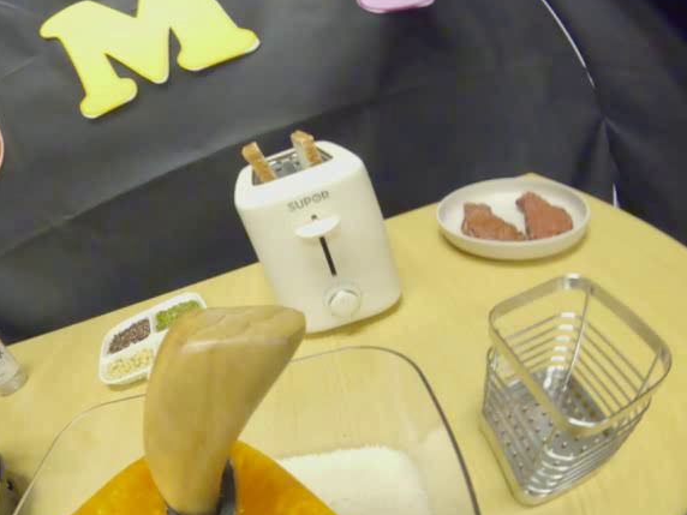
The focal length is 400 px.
What is the depth value of the spot at pixel x=282, y=215? (Unit: m)
Answer: 0.326m
What is the Euclidean distance between the spot at pixel x=347, y=263 and the spot at pixel x=195, y=381? (Unit: m)
Answer: 0.280m
Could you check if the spot at pixel x=216, y=505 is closer to the camera than 0.036m? Reply YES or NO.
Answer: NO
closest to cam between the spot at pixel x=347, y=263 and the spot at pixel x=22, y=265?
Answer: the spot at pixel x=347, y=263
